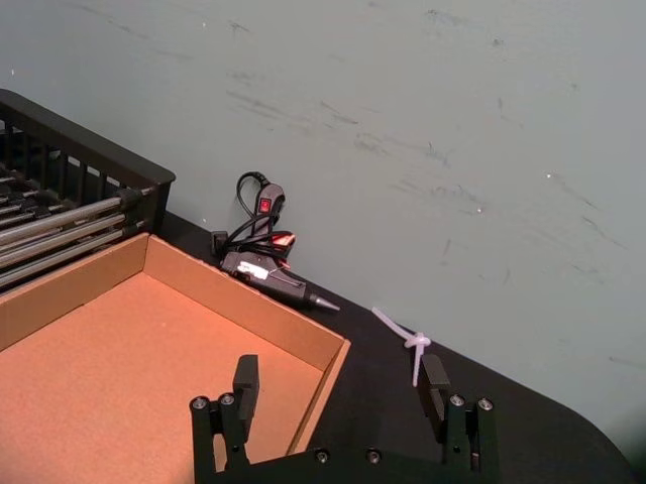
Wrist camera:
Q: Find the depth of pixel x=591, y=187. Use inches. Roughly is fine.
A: Looks like 13 inches.
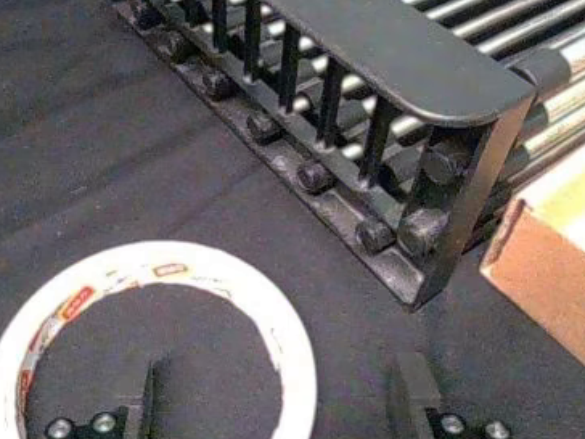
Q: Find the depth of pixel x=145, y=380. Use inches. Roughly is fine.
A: Looks like 7 inches.
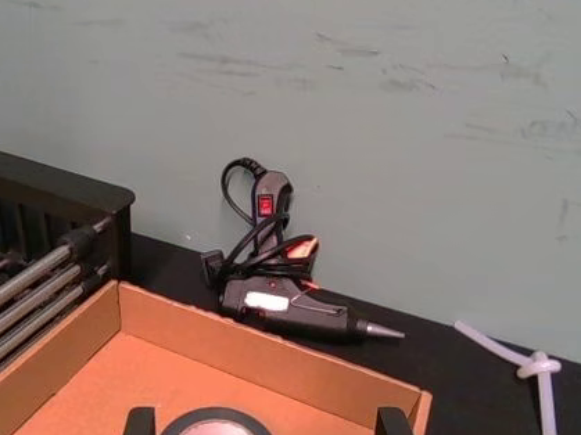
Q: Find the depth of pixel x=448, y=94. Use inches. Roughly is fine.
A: Looks like 13 inches.
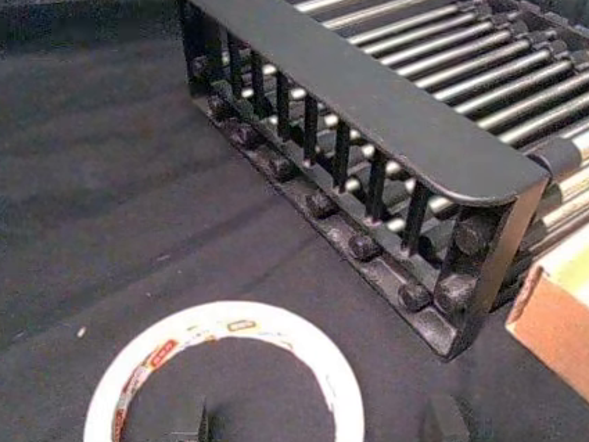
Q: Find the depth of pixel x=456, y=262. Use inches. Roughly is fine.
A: Looks like 7 inches.
